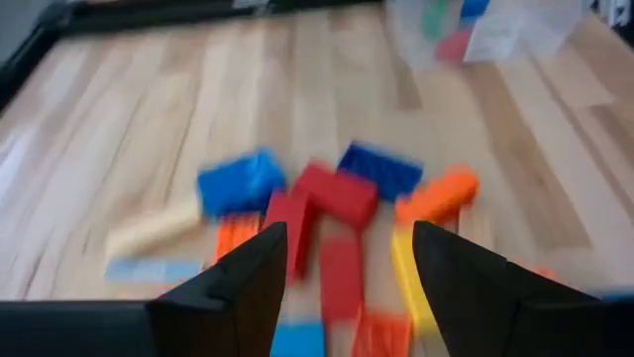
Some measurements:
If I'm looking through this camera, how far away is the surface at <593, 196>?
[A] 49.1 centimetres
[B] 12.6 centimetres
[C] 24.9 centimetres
C

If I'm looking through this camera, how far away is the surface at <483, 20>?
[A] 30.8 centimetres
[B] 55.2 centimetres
A

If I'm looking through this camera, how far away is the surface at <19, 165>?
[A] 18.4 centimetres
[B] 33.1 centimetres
B

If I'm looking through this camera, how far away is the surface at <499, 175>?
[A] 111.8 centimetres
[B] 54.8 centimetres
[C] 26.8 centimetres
C

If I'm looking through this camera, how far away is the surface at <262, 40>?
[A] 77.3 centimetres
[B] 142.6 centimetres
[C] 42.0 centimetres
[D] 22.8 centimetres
C

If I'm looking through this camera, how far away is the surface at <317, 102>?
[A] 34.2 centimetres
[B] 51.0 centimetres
A

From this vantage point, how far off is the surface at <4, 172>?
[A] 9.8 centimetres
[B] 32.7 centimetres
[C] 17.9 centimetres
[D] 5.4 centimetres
B

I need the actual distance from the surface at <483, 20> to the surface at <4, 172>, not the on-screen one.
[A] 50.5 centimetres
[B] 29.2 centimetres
A

